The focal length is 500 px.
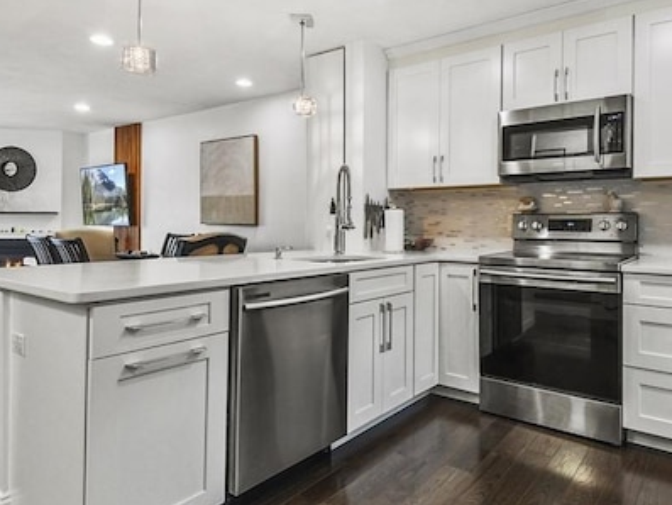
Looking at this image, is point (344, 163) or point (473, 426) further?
point (344, 163)

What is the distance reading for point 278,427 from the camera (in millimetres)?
2173

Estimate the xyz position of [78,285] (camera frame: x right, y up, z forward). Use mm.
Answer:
(-788, -96, 1688)

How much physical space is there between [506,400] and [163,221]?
5.45m

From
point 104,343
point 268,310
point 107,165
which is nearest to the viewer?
point 104,343

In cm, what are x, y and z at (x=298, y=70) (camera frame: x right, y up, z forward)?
(-33, 167, 456)

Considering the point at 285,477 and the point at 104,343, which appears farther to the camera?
the point at 285,477

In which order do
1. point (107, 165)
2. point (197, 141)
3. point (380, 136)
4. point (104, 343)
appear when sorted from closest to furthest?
point (104, 343)
point (380, 136)
point (197, 141)
point (107, 165)

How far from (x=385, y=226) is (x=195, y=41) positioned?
2044 millimetres

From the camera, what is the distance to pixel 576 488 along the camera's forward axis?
212 cm

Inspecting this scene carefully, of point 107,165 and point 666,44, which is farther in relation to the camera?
point 107,165

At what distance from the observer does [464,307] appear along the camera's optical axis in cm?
310

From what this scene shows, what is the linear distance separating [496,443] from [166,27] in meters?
3.46

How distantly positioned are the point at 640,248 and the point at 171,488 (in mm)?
2749

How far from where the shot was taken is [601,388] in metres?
2.50

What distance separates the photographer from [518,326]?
280cm

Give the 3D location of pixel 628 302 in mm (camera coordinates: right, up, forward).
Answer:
(1500, -258, 2402)

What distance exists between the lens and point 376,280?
2722 millimetres

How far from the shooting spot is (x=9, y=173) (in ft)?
27.4

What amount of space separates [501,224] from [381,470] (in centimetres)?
192

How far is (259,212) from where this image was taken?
18.8 feet

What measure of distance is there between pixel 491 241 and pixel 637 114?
51.9 inches

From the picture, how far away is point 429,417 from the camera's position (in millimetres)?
2982
